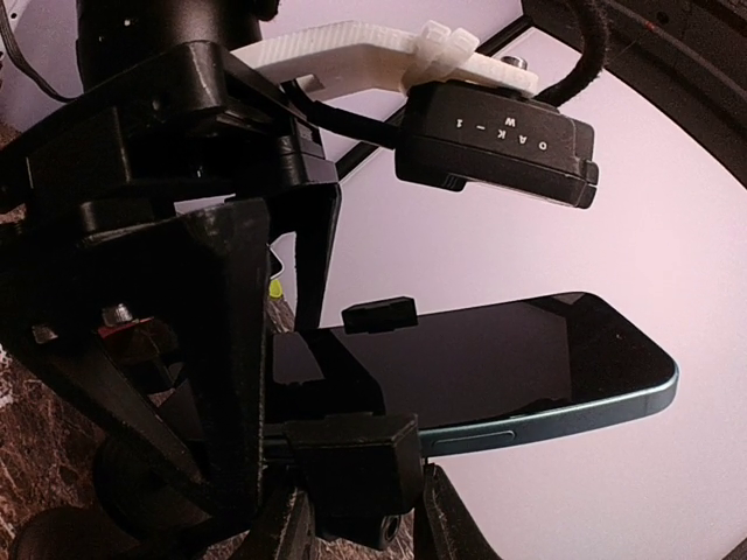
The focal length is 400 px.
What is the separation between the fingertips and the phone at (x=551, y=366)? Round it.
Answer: Around 2 inches.
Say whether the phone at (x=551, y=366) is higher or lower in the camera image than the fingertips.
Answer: Higher.
